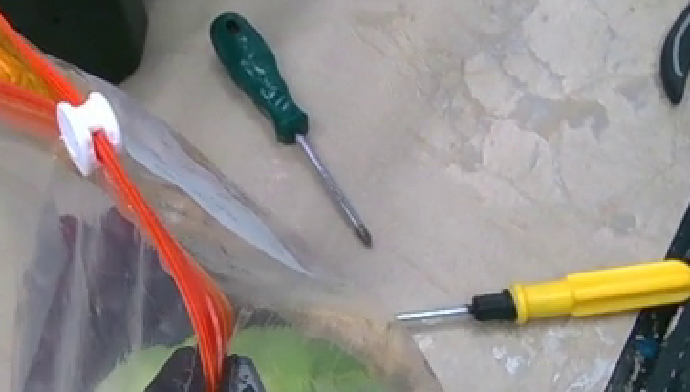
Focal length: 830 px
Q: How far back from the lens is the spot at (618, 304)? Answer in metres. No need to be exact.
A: It's roughly 0.39m from the lens.
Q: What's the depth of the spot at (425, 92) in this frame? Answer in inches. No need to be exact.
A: It's 18in away.
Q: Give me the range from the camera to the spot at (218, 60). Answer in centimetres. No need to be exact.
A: The camera is 48cm from the spot at (218, 60).
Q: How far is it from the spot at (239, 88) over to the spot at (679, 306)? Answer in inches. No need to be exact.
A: Approximately 10in.
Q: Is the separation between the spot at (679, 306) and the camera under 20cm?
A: no
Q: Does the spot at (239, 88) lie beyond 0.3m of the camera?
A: yes
